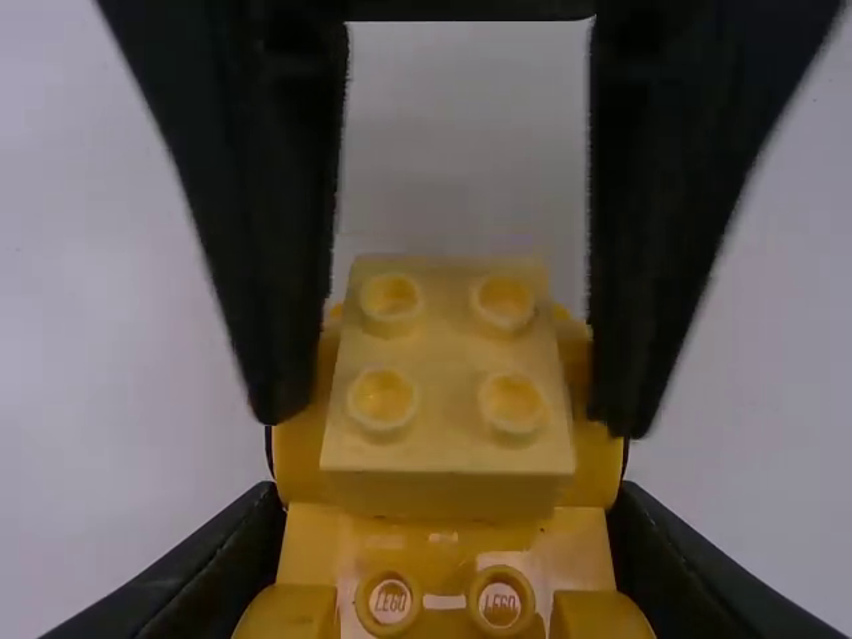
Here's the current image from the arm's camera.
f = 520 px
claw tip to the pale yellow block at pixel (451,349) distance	3.7 cm.
